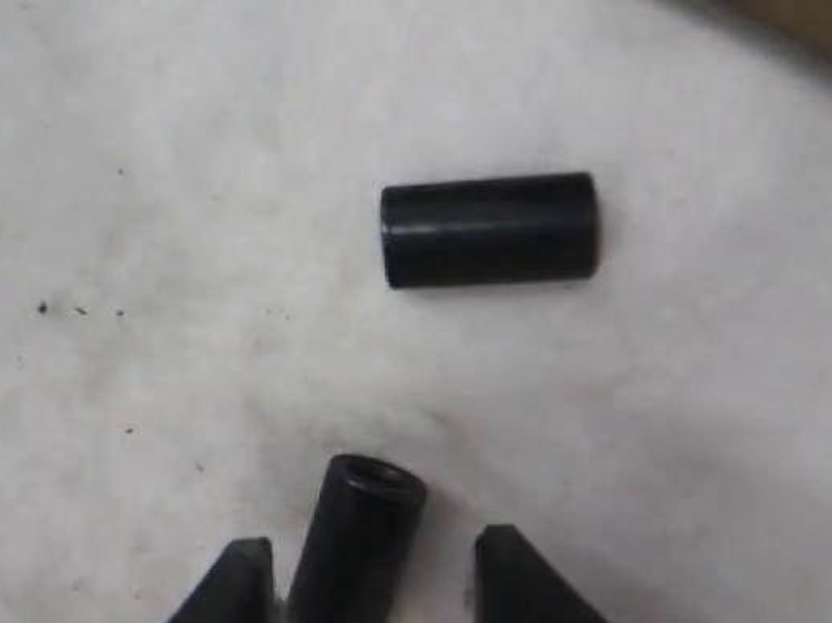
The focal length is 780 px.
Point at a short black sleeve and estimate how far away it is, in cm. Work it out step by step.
Location: (345, 596)
Endpoints: (302, 553), (398, 583)
Span in pixels = √((398 − 302)² + (583 − 553)²) = 101 px
Real span ≈ 1.7 cm
Distance = focal length × real span / span in pixels = 780 × 1.7 / 101 = 13.1 cm
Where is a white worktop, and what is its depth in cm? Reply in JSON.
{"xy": [42, 194], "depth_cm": 13.5}
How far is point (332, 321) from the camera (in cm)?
13.4
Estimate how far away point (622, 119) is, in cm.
12.6
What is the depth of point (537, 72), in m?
0.13
